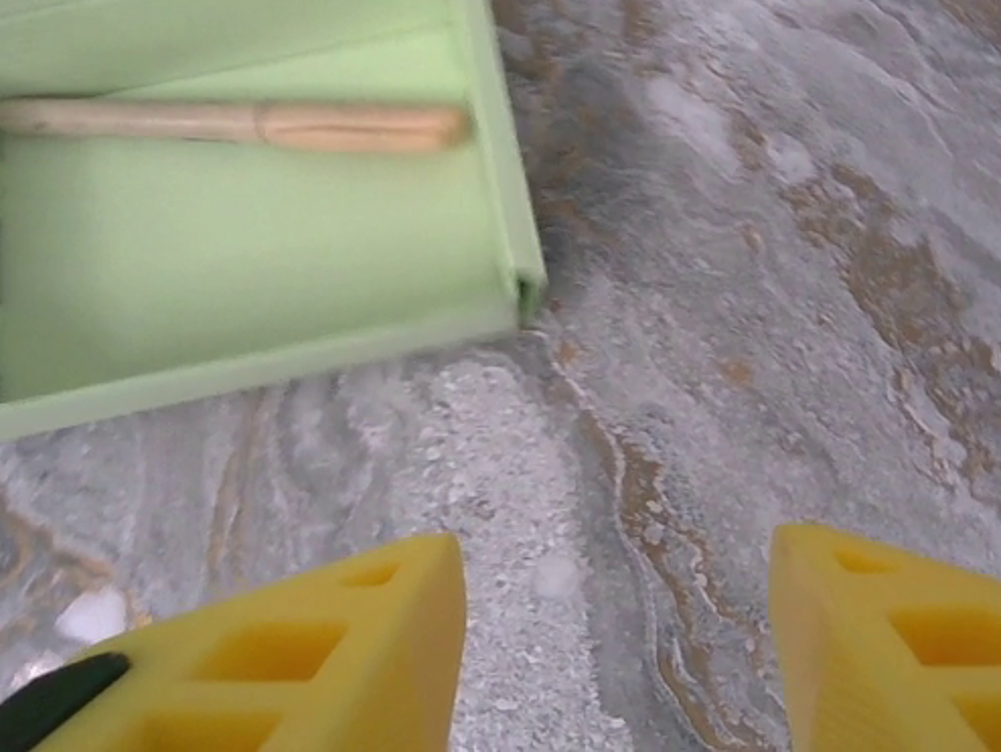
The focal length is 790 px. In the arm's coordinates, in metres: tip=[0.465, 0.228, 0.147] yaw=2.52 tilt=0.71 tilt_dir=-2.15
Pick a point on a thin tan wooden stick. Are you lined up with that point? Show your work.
Thin tan wooden stick: at (244, 124)
Going straight down, the gripper lands at: (631, 521)
Gap right in the image ~ -0.111 m
Gap up in the image ~ 0.111 m
Image right, in the arm's axes = (cos(yaw), sin(yaw)) = (cos(2.52), sin(2.52)) = (-0.813, 0.582)
Image up, in the arm's axes = (-sin(yaw), cos(yaw)) = (-0.582, -0.813)
Move = gap right * image right + gap up * image up = -0.111 * (-0.813, 0.582) + 0.111 * (-0.582, -0.813) = (0.026, -0.155) m
Target = tip + move = (0.465, 0.228) + (0.026, -0.155) = (0.491, 0.073) m
Distance to move = sqrt(0.026**2 + (-0.155)**2) = 0.157 m
Lined up (within 0.02 m)? 0.157 >= 0.02, so no
